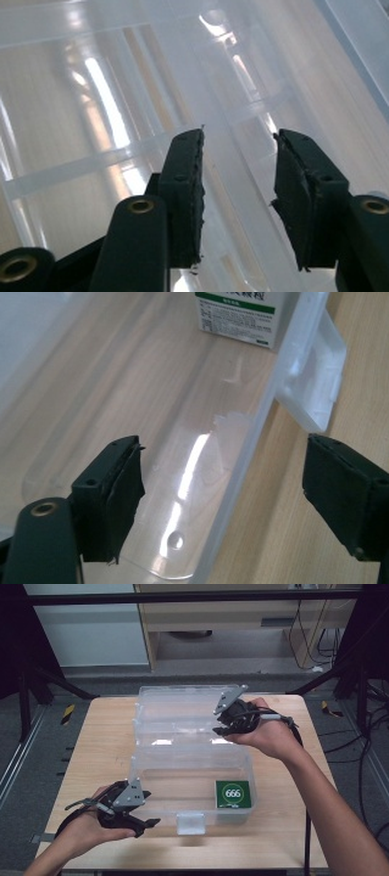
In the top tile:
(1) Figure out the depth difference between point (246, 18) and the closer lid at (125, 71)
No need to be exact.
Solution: 6 cm
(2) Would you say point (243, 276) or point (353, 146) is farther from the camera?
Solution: point (353, 146)
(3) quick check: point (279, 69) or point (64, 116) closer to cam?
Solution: point (64, 116)
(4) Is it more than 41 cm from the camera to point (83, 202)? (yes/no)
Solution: no
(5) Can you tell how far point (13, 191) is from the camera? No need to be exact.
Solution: 27 cm
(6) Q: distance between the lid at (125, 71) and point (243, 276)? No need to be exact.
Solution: 23 cm
